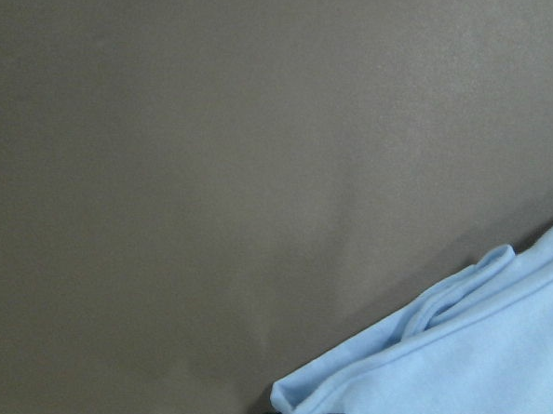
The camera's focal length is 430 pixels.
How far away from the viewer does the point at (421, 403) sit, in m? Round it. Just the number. 0.17
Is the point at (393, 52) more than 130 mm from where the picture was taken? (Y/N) Y
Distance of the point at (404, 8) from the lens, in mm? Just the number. 188
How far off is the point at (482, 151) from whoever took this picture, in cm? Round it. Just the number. 19
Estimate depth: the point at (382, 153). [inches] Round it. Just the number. 7
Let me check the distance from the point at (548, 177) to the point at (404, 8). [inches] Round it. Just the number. 4
